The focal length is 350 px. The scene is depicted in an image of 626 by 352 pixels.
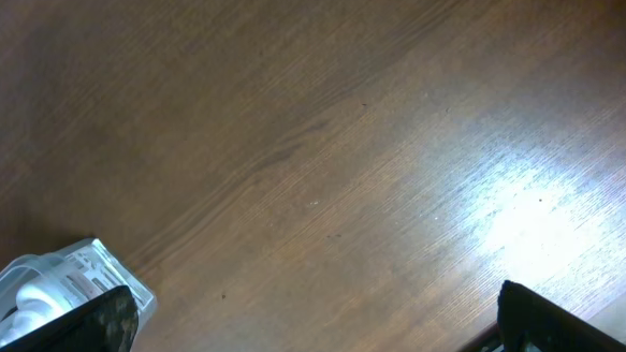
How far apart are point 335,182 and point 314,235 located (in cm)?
6.5

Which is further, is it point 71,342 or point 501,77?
point 501,77

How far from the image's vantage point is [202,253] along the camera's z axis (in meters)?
0.393

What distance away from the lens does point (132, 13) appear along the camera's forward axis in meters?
0.355

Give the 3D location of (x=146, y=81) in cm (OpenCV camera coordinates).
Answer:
(-17.7, -10.1, 36.5)

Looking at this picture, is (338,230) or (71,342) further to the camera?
(338,230)

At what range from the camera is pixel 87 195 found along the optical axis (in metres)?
0.381

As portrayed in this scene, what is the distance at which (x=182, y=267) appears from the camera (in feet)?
1.297

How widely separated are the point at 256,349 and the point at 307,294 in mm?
94

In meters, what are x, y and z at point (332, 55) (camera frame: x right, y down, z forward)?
(0.020, -0.126, 0.365)

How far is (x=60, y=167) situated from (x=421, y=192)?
40.1 cm

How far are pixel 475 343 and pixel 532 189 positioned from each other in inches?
7.64

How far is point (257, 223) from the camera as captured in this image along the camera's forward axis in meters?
0.390

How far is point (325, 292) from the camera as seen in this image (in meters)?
0.403

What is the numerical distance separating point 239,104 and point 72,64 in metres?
0.183

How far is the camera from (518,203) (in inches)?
15.44

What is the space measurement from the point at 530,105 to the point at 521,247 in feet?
0.520

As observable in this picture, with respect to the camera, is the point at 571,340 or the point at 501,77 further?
the point at 501,77

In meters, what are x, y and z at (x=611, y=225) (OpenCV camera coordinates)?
(0.336, 0.056, 0.397)

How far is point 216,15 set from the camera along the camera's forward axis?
1.172 ft

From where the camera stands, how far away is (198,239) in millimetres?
391
